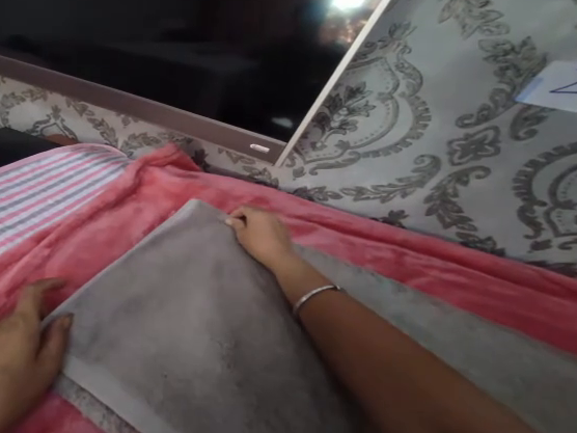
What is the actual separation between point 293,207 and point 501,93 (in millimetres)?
318

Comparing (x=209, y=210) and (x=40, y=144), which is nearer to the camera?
(x=209, y=210)

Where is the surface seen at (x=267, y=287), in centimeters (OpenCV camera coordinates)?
(-2.8, 10.6, 42.7)

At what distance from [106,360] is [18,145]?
22.79 inches

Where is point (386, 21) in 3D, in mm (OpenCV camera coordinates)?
(121, -324, 459)

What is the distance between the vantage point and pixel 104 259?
358mm

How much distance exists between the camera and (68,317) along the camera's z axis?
27.8 cm

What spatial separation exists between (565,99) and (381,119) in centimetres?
17.8

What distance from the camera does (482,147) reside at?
584 mm

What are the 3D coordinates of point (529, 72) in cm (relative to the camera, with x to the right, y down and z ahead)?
(26.5, -23.0, 50.6)

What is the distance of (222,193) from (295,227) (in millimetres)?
132

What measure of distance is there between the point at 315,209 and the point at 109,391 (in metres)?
0.459

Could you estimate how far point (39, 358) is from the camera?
0.753 ft

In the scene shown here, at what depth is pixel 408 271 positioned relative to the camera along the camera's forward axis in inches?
23.66

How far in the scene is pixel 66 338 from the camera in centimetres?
26.7

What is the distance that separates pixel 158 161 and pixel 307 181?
0.882 ft

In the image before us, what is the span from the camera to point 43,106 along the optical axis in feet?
1.862

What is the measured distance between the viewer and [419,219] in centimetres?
67.9

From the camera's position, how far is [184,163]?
0.552m
